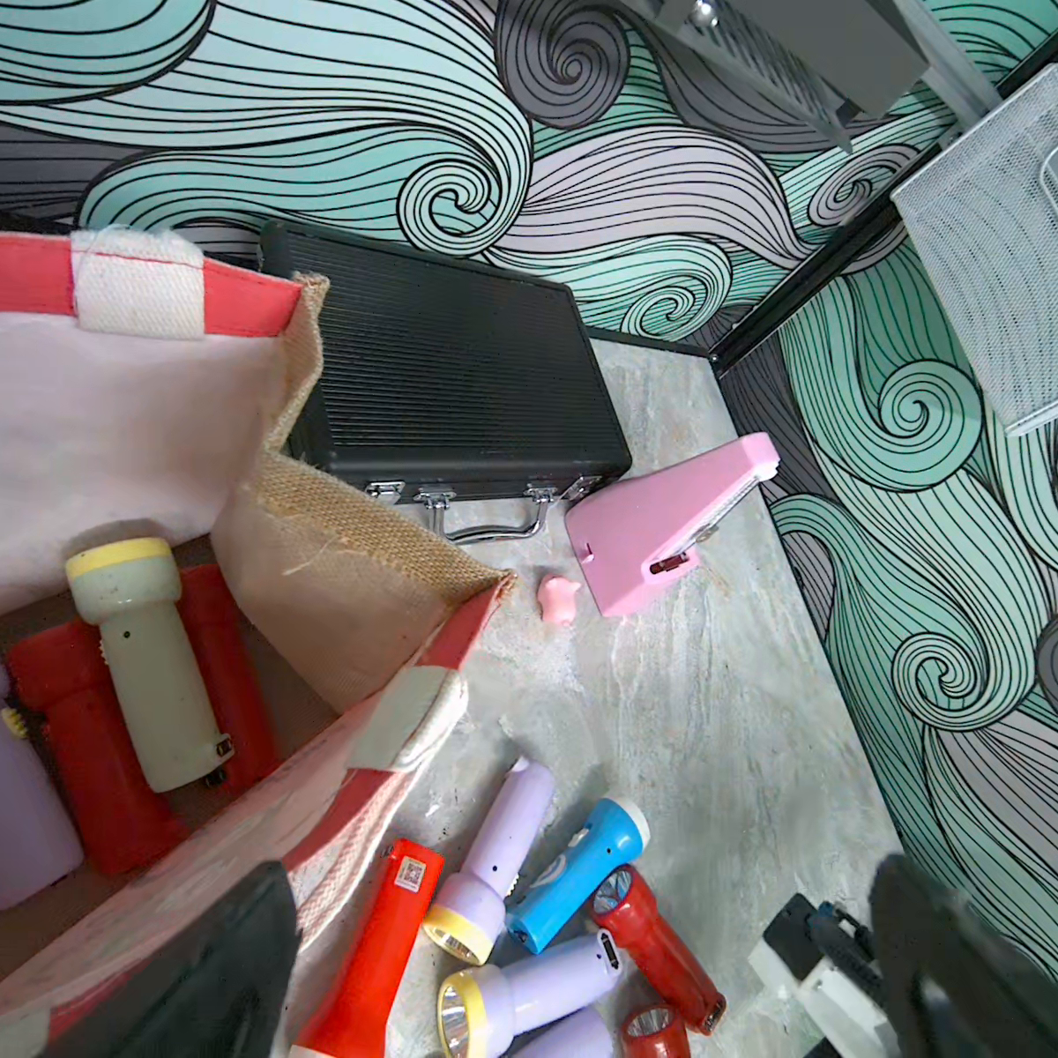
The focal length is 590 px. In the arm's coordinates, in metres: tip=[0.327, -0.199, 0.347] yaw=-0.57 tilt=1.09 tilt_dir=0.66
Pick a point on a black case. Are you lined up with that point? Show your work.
Black case: pixel (460, 398)
Spot straight below the gripper: (265, 898)
Gap right in the image ≈ 0.057 m
Gap up in the image ≈ 0.336 m
Image right, in the arm's axes = (cos(yaw), sin(yaw)) = (cos(-0.57), sin(-0.57)) = (0.842, -0.540)
Image up, in the arm's axes = (-sin(yaw), cos(yaw)) = (0.540, 0.842)
Move = gap right · image right + gap up · image up = 0.057 · (0.842, -0.540) + 0.336 · (0.540, 0.842) = (0.229, 0.252) m
Target = tip + move = (0.327, -0.199) + (0.229, 0.252) = (0.556, 0.053) m
Length of the move = √(0.229² + 0.252²) = 0.341 m
Lined up (within 0.02 m)? 0.341 ≥ 0.02, so no
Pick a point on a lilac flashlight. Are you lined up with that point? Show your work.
Lilac flashlight: pixel (465, 916)
Spot straight below the gripper: (265, 898)
Gap right in the image ≈ 0.115 m
Gap up in the image ≈ -0.009 m
Image right, in the arm's axes = (cos(yaw), sin(yaw)) = (cos(-0.57), sin(-0.57)) = (0.842, -0.540)
Image up, in the arm's axes = (-sin(yaw), cos(yaw)) = (0.540, 0.842)
Move = gap right · image right + gap up · image up = 0.115 · (0.842, -0.540) + (-0.009) · (0.540, 0.842) = (0.092, -0.070) m
Target = tip + move = (0.327, -0.199) + (0.092, -0.070) = (0.419, -0.269) m
Length of the move = √(0.092² + (-0.070)²) = 0.116 m
Lined up (within 0.02 m)? 0.116 ≥ 0.02, so no
